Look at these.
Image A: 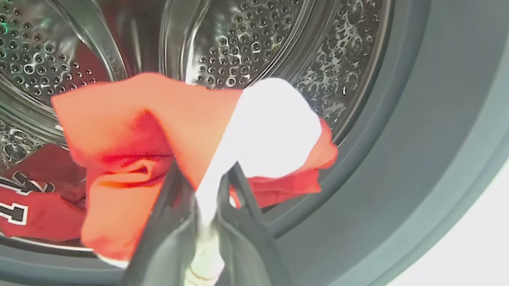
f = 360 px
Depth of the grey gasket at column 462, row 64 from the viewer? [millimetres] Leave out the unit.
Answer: 120
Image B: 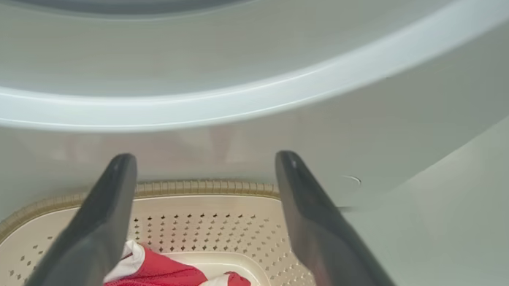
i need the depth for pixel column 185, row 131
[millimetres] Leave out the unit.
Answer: 208
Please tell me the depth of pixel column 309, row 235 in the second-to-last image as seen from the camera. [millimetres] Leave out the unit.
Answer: 181
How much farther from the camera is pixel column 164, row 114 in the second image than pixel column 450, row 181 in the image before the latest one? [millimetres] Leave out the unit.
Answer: 55
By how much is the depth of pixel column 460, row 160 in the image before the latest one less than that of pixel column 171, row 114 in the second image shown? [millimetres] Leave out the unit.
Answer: 62
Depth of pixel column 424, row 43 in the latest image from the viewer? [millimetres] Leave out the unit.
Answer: 183
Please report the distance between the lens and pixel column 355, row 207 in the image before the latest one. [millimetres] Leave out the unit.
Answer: 165
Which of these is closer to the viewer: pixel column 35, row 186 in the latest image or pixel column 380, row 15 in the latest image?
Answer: pixel column 380, row 15 in the latest image
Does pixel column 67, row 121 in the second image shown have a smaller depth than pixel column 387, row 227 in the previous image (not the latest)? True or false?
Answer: False.
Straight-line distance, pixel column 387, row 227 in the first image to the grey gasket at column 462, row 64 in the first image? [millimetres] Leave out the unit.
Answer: 70
